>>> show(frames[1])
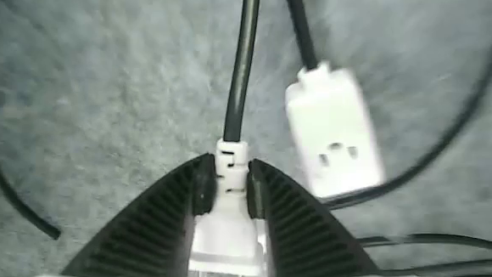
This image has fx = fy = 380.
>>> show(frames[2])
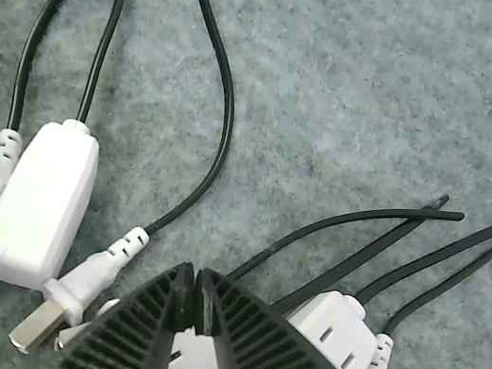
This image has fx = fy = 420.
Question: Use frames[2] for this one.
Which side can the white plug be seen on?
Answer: left

